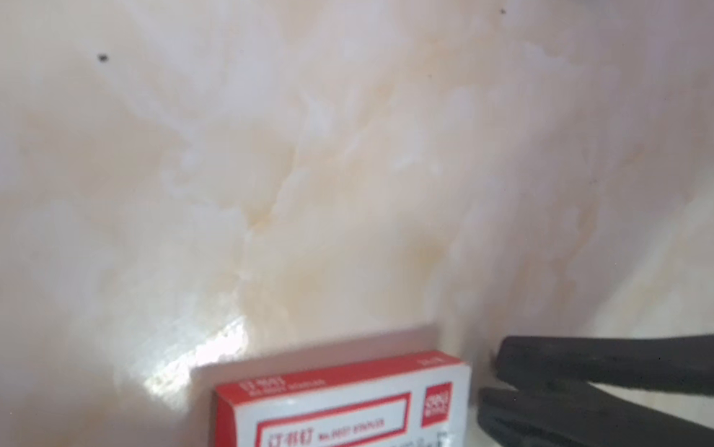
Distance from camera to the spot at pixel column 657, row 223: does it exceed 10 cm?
yes
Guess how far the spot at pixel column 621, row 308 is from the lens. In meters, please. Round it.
about 0.22 m
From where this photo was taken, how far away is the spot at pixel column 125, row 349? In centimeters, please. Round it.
about 8 cm
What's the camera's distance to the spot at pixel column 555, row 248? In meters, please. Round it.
about 0.18 m
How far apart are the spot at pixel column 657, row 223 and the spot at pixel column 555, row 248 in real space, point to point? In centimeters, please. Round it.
about 7 cm
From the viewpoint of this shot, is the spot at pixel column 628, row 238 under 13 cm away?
no
